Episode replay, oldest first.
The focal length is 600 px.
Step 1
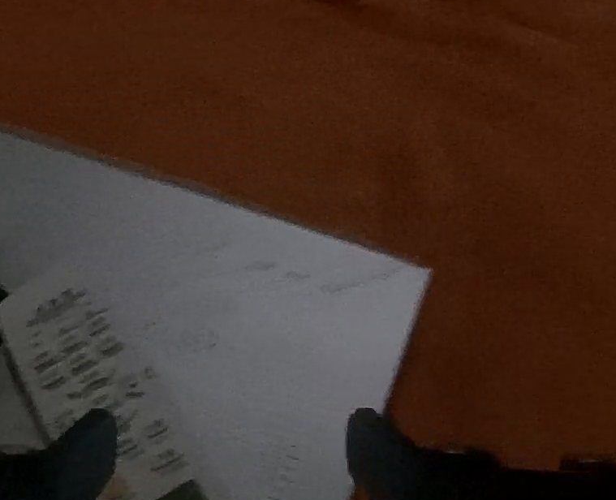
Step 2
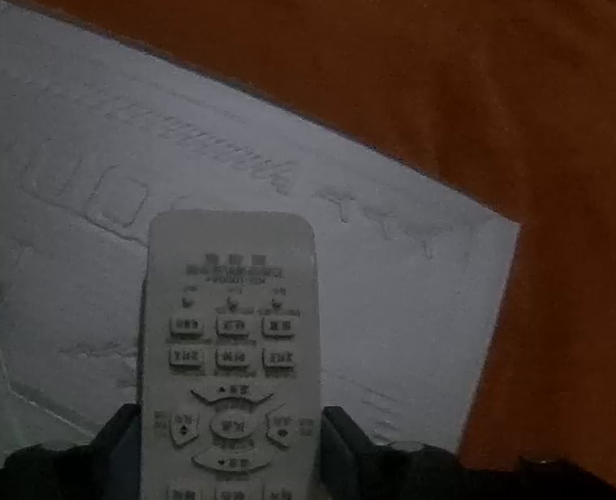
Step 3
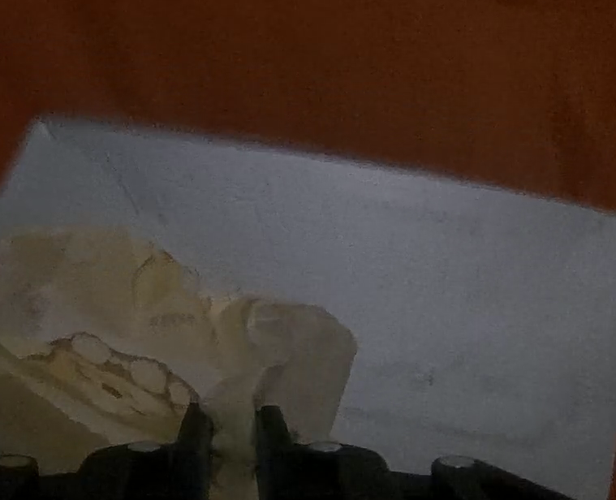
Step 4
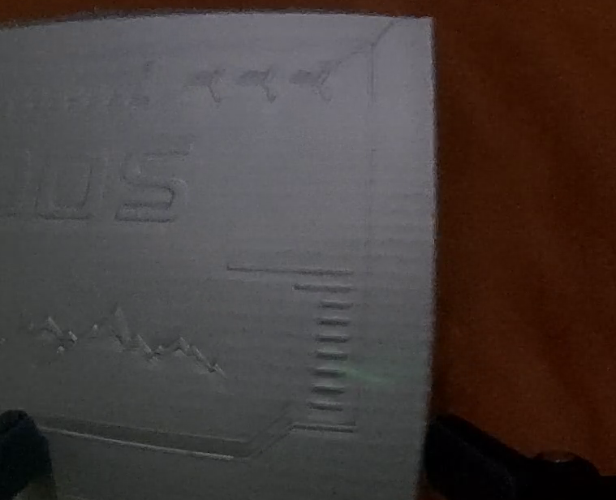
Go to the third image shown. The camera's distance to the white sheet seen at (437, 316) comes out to 29 cm.
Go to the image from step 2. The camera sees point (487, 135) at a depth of 23 cm.
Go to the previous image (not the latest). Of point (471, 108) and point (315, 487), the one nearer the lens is point (315, 487).
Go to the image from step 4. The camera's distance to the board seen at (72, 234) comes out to 12 cm.
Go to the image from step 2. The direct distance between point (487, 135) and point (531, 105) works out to 3 cm.
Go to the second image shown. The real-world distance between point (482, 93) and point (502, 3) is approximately 7 cm.
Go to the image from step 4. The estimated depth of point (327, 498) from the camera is 11 cm.
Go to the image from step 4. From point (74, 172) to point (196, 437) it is 6 cm.
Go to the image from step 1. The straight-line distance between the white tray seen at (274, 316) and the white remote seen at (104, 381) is 7 cm.
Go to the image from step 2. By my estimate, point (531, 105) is 24 cm from the camera.
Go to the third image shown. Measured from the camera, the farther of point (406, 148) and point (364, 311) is point (406, 148).
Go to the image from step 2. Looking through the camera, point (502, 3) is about 27 cm away.
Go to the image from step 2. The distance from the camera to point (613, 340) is 20 cm.
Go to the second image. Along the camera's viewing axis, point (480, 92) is 24 cm out.
